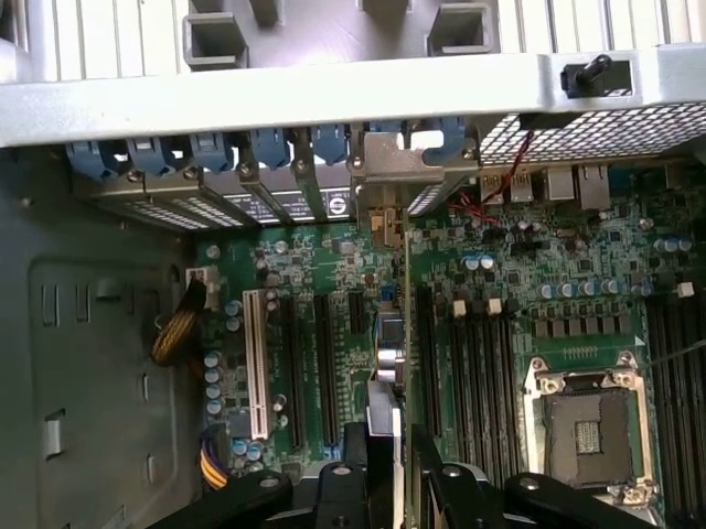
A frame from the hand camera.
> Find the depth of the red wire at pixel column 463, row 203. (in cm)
Approx. 25.0 centimeters
